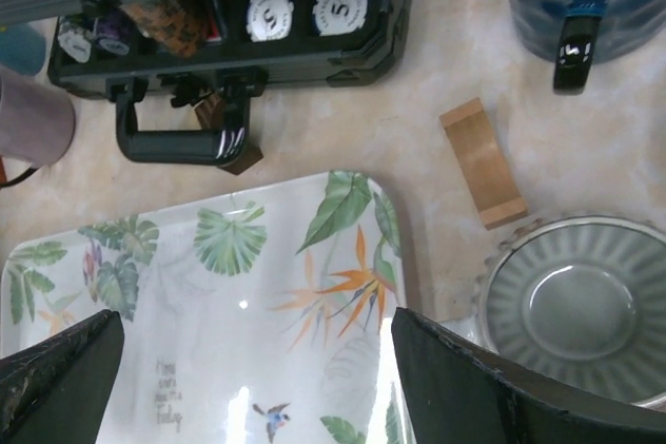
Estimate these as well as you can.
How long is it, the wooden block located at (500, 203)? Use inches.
Roughly 3.0 in

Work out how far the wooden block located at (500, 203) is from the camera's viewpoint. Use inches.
Roughly 10.8 in

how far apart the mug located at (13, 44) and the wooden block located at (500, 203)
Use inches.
Roughly 20.5 in

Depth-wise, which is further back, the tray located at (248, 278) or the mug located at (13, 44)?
The mug

